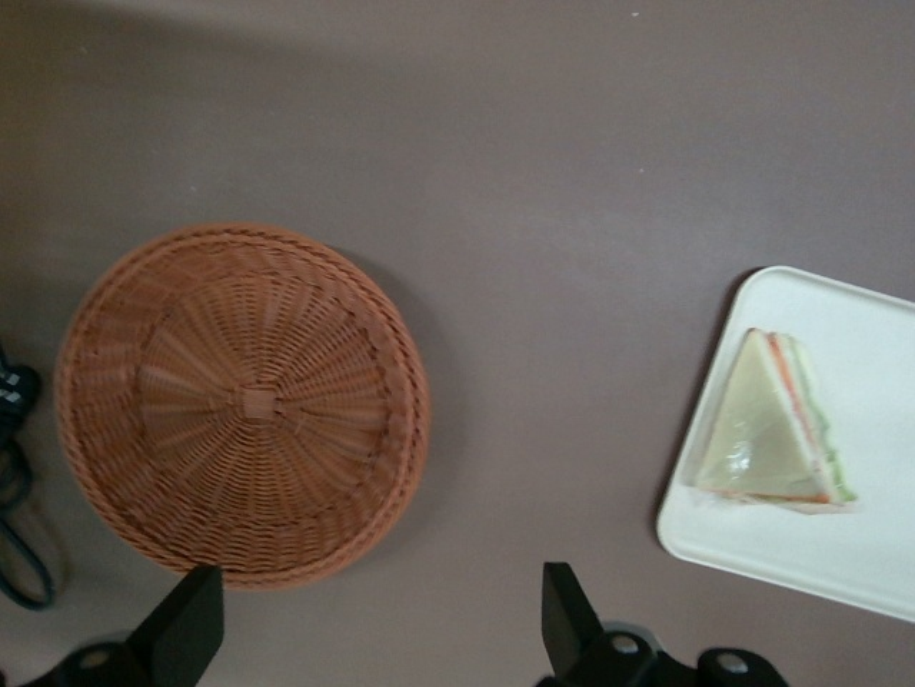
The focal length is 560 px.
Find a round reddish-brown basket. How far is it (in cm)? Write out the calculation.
Position in the image: (243, 392)
Endpoints: (61, 350), (425, 457)
Apparent size = √((425 − 61)² + (457 − 350)²) = 379 px
Real size ≈ 29.2 cm
Distance from the camera = focal length × real size ÷ apparent size = 560 × 29.2 ÷ 379 = 43.1 cm
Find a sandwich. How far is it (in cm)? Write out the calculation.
Position in the image: (769, 451)
Endpoints: (772, 501), (809, 364)
Apparent size = √((809 − 772)² + (501 − 364)²) = 142 px
Real size ≈ 12.4 cm
Distance from the camera = focal length × real size ÷ apparent size = 560 × 12.4 ÷ 142 = 48.9 cm
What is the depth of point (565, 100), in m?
0.447
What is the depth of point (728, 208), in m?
0.456
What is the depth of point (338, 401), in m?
0.469
